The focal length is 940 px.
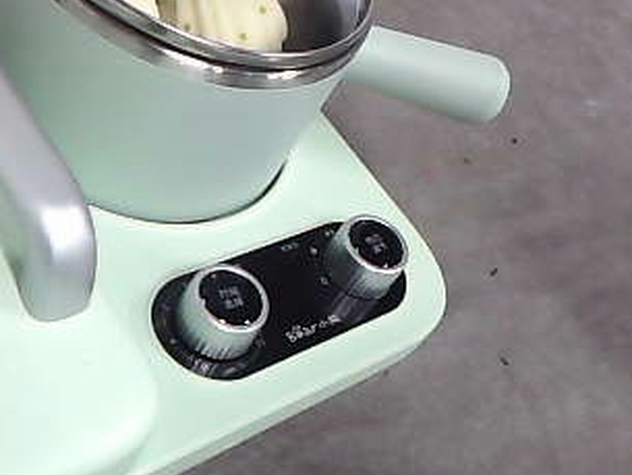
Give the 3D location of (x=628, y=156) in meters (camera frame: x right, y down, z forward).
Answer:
(0.216, -0.055, 0.699)

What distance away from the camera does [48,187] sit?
28.6 cm

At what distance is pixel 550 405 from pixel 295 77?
254 mm

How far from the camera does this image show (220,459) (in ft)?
1.310

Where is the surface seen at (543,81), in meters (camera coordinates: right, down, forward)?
(0.161, -0.110, 0.713)

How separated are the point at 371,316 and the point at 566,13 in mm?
465

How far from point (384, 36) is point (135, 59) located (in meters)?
0.142

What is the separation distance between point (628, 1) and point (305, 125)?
1.787ft

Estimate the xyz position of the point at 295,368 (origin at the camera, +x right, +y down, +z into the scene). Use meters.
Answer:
(-0.008, 0.052, 0.372)

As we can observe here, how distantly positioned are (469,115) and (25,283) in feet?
0.789

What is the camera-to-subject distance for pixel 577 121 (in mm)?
700

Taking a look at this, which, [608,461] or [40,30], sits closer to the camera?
[40,30]

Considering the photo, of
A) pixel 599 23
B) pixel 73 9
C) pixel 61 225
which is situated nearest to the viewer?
pixel 61 225

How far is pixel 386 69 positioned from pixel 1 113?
0.629 feet

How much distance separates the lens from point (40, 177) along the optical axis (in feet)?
0.941

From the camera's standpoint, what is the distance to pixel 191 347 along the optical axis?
35.4cm

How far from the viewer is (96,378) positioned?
0.296m

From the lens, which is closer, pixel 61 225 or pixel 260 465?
pixel 61 225

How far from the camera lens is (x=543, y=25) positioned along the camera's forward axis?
764 millimetres

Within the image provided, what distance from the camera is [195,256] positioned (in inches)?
15.35

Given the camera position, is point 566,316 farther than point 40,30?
Yes

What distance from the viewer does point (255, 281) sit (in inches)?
14.52

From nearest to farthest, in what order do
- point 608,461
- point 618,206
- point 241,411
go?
1. point 241,411
2. point 608,461
3. point 618,206
